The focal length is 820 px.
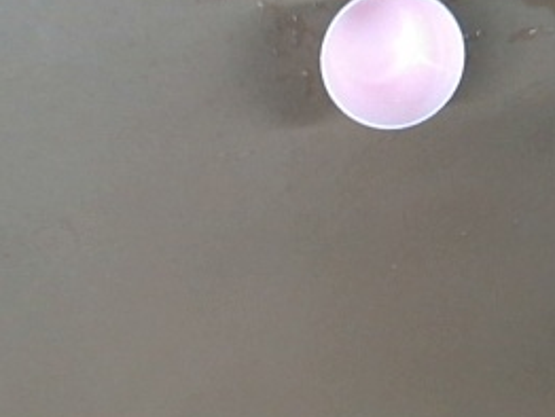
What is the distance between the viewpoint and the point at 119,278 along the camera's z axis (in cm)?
57.4

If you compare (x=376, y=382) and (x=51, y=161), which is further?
(x=376, y=382)

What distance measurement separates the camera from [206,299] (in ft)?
1.903

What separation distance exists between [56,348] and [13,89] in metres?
0.189

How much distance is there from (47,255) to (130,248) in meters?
0.058

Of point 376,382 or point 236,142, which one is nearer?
point 236,142

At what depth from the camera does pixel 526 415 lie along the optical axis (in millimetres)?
615

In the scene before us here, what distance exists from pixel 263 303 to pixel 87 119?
0.576 ft

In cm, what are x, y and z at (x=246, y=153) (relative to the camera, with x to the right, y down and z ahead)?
(-2.1, -3.6, 54.5)

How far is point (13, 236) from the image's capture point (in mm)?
563

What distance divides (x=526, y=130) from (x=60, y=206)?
0.315 m

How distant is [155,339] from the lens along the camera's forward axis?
591mm

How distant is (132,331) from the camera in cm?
58.8

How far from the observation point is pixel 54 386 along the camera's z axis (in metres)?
0.603

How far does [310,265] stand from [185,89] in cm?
14.8

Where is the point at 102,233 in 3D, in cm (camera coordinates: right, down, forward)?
(-12.0, 1.8, 56.3)

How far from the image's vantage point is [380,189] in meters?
0.554

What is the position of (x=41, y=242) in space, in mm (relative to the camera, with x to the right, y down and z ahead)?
(-163, 23, 564)

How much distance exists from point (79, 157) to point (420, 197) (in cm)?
23.0

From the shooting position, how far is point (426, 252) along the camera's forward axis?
570 mm
